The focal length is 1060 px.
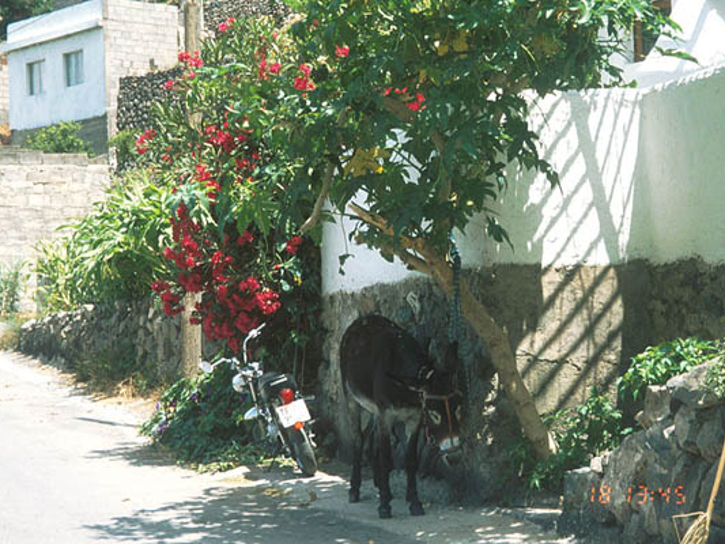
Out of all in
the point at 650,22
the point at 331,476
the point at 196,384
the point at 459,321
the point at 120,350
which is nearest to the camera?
the point at 650,22

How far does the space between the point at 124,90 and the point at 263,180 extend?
30.5 meters

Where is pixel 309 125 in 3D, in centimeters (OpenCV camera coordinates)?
(-36, -100, 724)

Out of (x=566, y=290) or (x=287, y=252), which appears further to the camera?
(x=287, y=252)

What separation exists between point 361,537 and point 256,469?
311cm

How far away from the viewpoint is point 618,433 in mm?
7841

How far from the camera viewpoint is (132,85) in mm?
37172

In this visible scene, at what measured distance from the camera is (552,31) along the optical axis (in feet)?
21.2

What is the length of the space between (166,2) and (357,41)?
122ft

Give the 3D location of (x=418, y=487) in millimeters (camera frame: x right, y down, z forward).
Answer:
(467, 1807, 8904)

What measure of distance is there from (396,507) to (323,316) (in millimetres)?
3441

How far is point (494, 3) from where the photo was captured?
6.30 m

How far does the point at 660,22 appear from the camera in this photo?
6.56 metres

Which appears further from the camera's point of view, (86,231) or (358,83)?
(86,231)

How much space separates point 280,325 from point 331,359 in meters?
0.79

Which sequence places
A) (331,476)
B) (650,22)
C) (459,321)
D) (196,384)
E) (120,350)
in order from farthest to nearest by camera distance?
(120,350), (196,384), (331,476), (459,321), (650,22)

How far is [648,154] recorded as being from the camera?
341 inches

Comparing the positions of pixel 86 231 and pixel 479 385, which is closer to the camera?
pixel 479 385

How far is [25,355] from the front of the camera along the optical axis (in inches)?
805

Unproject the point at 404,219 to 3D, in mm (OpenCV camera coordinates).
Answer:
(272, -338, 6850)

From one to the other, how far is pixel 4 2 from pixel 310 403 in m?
47.2

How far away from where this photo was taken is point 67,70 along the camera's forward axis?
131 feet

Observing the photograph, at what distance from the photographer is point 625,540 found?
21.3 ft
